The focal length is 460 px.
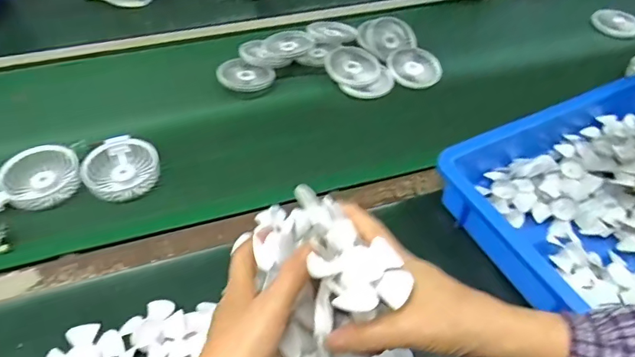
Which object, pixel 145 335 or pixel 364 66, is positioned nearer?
pixel 145 335

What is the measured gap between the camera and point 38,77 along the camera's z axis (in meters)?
0.77

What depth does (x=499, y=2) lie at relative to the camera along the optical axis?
100.3 cm

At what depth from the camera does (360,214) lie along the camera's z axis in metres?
0.38

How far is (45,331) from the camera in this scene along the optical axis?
0.47 metres

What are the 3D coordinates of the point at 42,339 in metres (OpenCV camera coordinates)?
(-0.276, 0.162, 0.465)

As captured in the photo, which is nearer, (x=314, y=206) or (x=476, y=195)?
(x=314, y=206)

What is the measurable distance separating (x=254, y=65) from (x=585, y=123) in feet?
1.71

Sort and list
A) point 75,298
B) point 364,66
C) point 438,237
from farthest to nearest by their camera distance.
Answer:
point 364,66
point 438,237
point 75,298

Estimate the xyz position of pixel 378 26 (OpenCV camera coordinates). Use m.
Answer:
(0.111, -0.276, 0.839)

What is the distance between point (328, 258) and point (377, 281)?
39 millimetres

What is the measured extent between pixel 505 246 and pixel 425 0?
673mm

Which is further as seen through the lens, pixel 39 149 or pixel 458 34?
pixel 458 34

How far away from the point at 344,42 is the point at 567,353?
2.186 feet

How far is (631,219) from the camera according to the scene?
557 millimetres

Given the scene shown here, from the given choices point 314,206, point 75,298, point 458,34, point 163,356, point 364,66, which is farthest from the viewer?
point 458,34

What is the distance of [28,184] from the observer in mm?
587

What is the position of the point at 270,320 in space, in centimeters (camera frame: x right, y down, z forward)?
(-3.2, 9.7, 31.7)

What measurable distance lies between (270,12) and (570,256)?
2.309 feet

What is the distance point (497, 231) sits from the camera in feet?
1.61

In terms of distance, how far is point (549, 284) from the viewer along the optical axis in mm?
454

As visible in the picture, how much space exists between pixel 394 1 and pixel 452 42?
0.15 metres

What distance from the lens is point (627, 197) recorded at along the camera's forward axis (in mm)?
595
